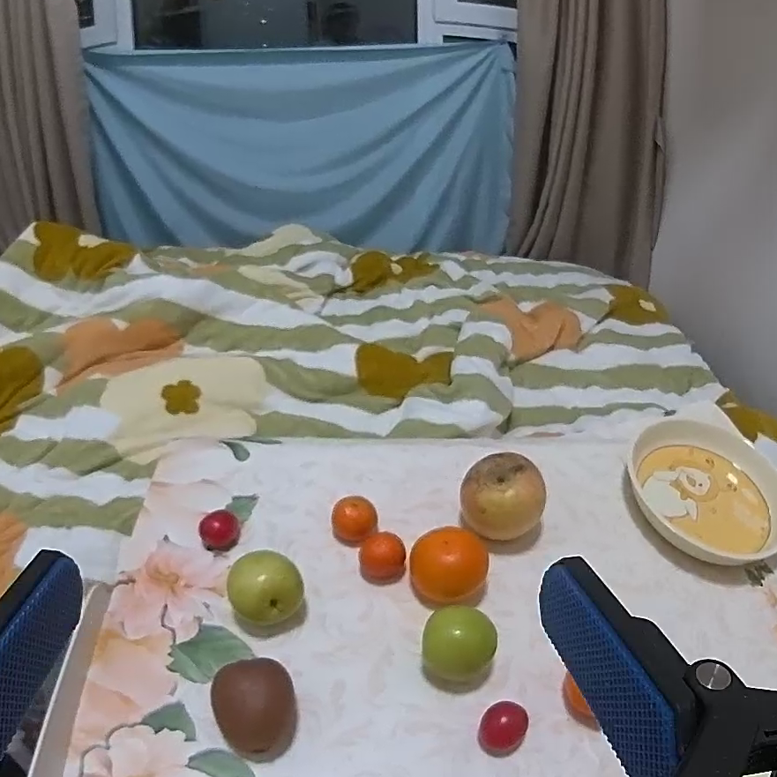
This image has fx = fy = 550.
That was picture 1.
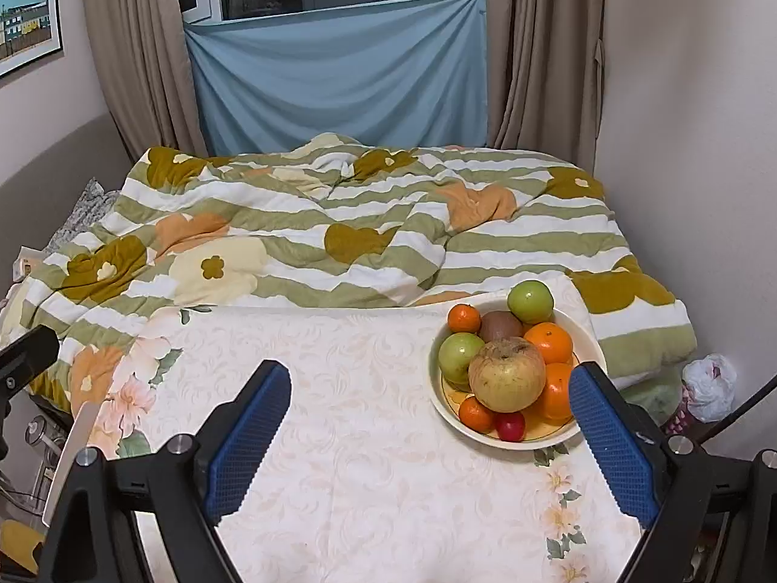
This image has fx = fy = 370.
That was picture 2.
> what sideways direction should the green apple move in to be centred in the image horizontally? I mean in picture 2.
left
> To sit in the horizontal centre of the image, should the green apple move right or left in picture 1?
right
